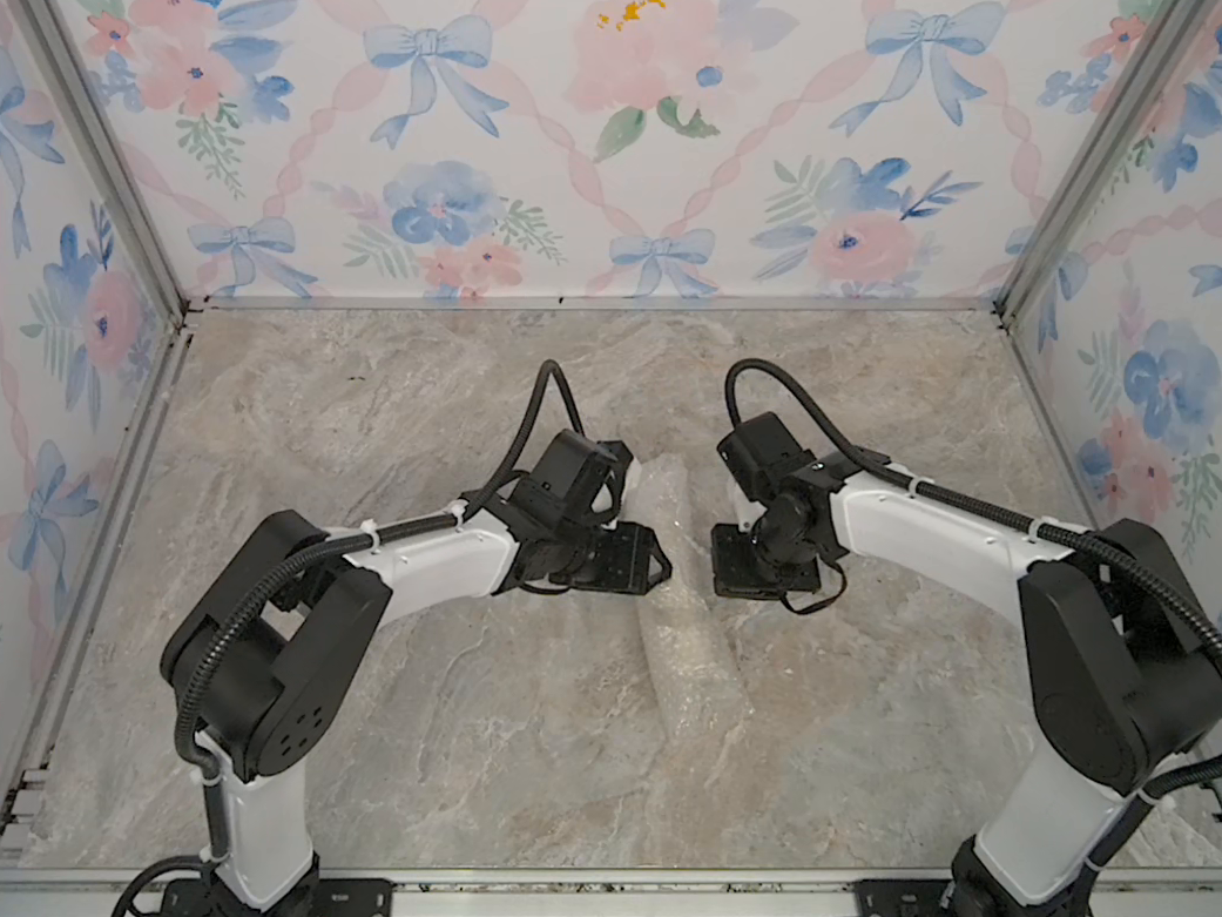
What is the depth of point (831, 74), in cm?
100.1
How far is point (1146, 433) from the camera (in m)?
0.999
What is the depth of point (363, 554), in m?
0.542
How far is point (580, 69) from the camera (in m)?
0.994
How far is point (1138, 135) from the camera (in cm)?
100.7
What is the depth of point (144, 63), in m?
0.983
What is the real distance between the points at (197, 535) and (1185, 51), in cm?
120.1
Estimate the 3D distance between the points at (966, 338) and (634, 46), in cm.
60.9
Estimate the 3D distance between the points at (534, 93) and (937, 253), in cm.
59.8
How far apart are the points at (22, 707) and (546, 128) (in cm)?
86.3
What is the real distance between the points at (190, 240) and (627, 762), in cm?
85.5
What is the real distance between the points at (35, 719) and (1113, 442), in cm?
125.0
